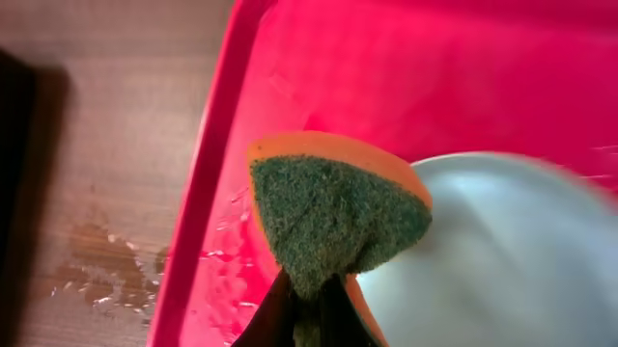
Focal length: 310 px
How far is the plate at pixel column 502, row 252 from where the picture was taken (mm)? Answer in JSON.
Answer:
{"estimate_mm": 178}
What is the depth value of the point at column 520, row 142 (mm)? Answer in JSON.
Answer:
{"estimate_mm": 182}
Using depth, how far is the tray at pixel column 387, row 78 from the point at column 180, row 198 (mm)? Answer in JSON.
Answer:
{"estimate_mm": 155}
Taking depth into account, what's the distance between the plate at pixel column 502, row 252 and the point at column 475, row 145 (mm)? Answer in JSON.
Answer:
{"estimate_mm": 63}
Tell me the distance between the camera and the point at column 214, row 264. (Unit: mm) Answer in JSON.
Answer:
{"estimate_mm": 198}
